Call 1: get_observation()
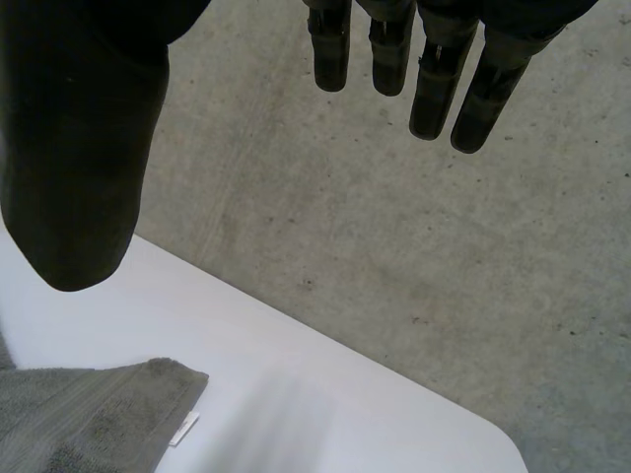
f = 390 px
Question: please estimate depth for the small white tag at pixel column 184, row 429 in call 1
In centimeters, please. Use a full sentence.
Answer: The distance between the lens and the small white tag at pixel column 184, row 429 in call 1 is 38.5 cm.

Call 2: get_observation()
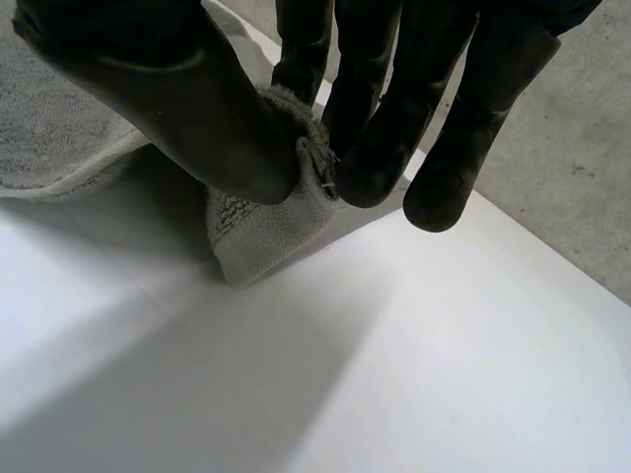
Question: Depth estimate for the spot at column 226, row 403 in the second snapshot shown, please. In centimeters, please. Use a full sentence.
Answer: The spot at column 226, row 403 in the second snapshot shown appears at a camera distance of 14.6 cm.

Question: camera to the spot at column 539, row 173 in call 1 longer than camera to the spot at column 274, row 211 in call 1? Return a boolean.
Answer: false

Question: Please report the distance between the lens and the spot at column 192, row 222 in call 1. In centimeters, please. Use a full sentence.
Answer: The range from the camera to the spot at column 192, row 222 in call 1 is 74.6 cm.

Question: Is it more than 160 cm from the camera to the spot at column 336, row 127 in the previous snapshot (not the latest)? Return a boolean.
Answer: false

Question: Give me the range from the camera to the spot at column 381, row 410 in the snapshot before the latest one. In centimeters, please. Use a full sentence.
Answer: By my estimate, the spot at column 381, row 410 in the snapshot before the latest one is 57.4 cm from the camera.

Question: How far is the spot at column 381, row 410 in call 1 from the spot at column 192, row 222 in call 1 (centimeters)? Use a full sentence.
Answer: Measured in 3D, the distance from the spot at column 381, row 410 in call 1 to the spot at column 192, row 222 in call 1 is 47.0 cm.

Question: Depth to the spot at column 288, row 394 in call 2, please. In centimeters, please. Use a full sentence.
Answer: Along the camera's viewing axis, the spot at column 288, row 394 in call 2 is 16.2 cm out.

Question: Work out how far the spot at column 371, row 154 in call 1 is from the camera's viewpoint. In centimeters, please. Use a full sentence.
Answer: By my estimate, the spot at column 371, row 154 in call 1 is 65.5 cm from the camera.

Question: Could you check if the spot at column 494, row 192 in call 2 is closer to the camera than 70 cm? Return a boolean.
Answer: true

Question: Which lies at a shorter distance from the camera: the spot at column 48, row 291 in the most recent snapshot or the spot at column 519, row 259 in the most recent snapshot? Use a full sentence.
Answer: Weighing the spot at column 48, row 291 in the most recent snapshot against the spot at column 519, row 259 in the most recent snapshot for camera distance, the nearer is the spot at column 48, row 291 in the most recent snapshot.

